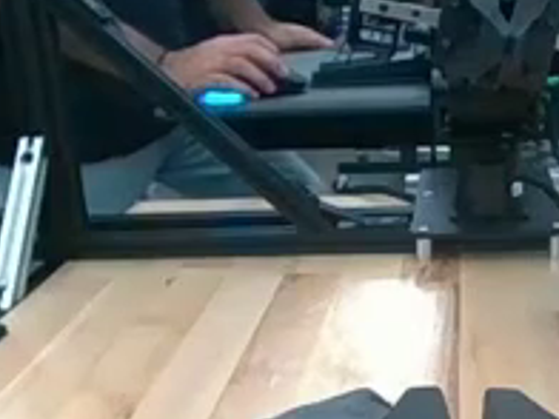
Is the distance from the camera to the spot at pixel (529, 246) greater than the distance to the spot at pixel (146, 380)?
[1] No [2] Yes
2

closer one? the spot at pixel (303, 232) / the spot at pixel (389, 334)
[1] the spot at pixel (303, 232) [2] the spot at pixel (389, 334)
2

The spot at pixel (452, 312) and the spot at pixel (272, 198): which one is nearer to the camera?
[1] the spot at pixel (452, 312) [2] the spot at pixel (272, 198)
1

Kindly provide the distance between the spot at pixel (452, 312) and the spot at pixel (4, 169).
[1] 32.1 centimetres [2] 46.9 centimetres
2

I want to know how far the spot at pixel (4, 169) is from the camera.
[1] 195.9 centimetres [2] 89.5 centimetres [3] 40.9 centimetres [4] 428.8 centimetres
2

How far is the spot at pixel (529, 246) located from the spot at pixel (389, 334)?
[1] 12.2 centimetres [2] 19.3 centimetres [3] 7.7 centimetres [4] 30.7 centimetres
2

